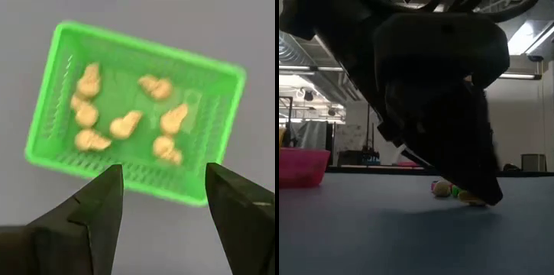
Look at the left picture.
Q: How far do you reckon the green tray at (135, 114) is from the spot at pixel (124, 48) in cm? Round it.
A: 6 cm
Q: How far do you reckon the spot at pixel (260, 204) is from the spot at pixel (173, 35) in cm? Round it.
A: 22 cm
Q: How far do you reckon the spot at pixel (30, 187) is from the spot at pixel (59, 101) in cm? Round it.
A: 10 cm
